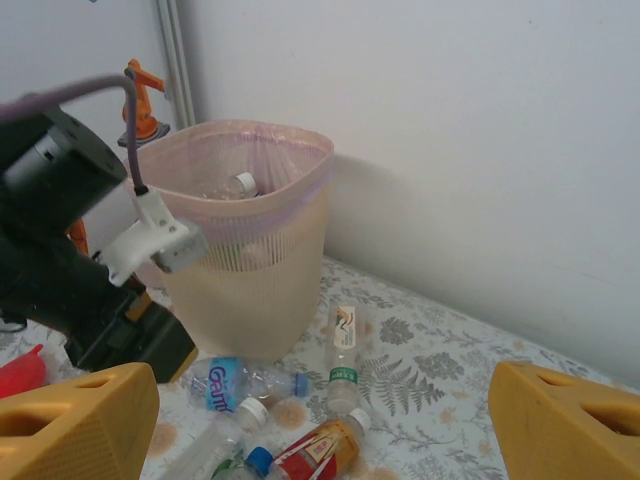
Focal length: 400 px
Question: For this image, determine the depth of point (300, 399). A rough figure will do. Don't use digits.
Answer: Fifty-six centimetres.

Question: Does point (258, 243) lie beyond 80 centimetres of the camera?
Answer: No.

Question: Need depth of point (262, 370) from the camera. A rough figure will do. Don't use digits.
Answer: Fifty-nine centimetres.

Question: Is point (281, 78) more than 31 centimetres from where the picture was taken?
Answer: Yes.

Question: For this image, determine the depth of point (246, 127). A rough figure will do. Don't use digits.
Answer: Sixty-four centimetres.

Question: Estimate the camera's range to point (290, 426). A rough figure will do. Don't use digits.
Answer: Fifty-two centimetres.

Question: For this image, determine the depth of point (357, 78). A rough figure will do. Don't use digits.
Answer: Sixty-eight centimetres.

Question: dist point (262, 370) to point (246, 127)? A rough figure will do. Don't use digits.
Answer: Thirty-eight centimetres.

